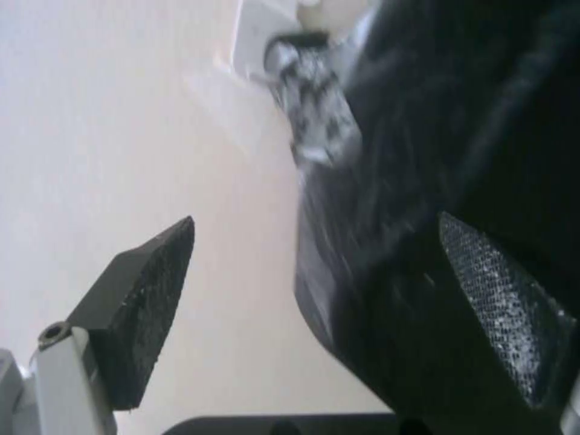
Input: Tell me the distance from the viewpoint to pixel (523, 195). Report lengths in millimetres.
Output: 154 millimetres
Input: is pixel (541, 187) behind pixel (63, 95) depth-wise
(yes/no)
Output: no
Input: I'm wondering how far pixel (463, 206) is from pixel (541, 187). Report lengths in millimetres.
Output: 36 millimetres
